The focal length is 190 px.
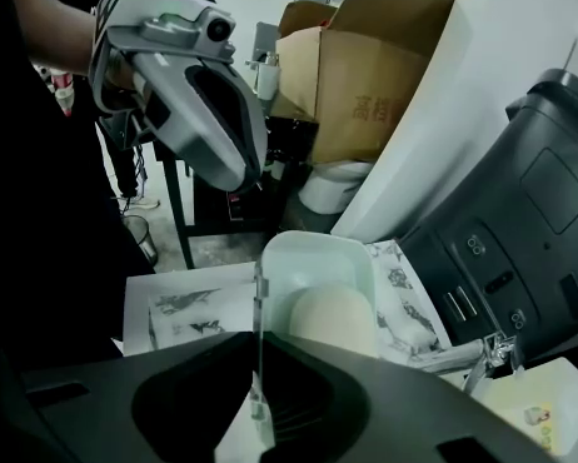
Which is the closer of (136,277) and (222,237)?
(136,277)

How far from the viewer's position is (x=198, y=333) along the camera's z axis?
0.29m

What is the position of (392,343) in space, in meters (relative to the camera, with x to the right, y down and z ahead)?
(0.172, 0.178, 0.266)

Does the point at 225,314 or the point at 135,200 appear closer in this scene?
the point at 225,314

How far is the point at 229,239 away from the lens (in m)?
1.19

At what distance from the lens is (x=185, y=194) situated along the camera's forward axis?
1.29 metres

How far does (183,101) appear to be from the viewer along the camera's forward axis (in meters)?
0.08

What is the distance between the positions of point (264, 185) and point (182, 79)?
1.01m

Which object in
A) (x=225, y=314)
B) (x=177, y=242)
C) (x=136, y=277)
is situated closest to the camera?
(x=136, y=277)

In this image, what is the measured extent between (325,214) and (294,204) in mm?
205

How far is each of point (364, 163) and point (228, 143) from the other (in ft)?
2.94

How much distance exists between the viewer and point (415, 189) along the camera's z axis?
2.287 feet

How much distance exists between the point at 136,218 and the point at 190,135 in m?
1.05

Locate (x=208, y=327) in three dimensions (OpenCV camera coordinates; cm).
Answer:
(-14.7, 17.9, 30.7)

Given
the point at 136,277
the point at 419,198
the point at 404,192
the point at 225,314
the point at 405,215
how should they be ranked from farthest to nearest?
the point at 405,215
the point at 419,198
the point at 404,192
the point at 225,314
the point at 136,277

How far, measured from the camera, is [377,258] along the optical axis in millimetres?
316

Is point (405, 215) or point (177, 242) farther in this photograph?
point (177, 242)

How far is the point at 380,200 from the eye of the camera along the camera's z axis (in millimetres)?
672

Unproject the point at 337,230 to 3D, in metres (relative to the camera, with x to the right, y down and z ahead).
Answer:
(0.225, -0.004, 0.882)

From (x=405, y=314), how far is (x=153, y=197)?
1.59 m

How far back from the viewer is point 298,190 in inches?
49.36

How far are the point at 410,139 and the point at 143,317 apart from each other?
28.81 inches

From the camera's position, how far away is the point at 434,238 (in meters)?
0.54
